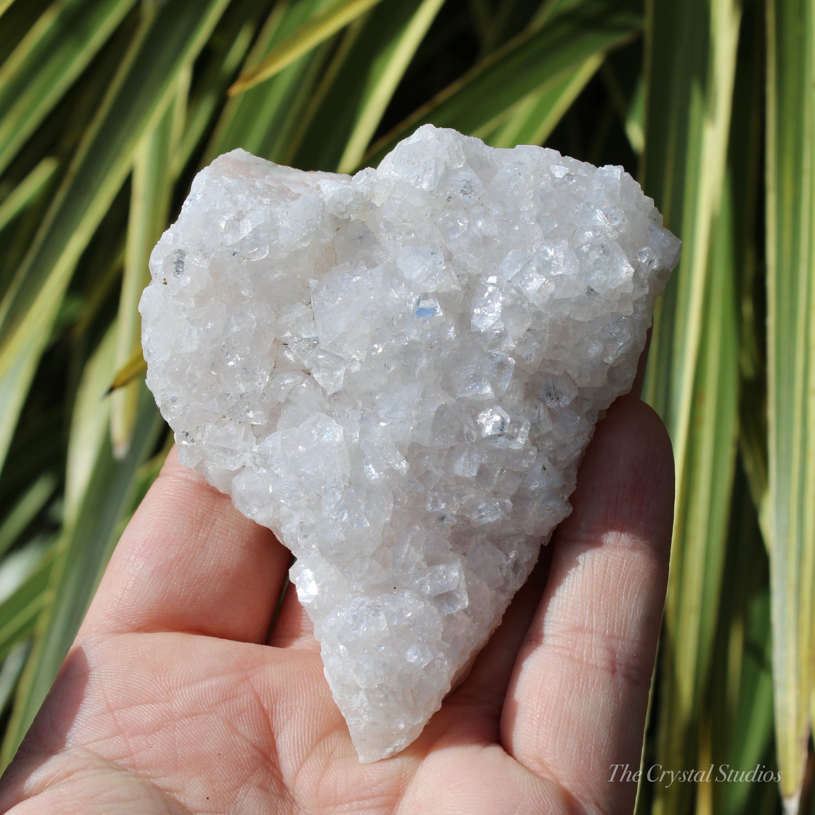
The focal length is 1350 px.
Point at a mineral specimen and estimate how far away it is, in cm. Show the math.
Location: (399, 384)
Endpoints: (360, 756), (443, 130)
Size in pixels = sqrt((443 - 360)^2 + (756 - 130)^2) = 631 px
Real size ≈ 9.1 cm
Distance = focal length * real size / size in pixels = 1350 * 9.1 / 631 = 19.5 cm
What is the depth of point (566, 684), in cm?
18.5
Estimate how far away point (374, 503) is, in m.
0.188
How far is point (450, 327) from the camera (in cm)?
19.1
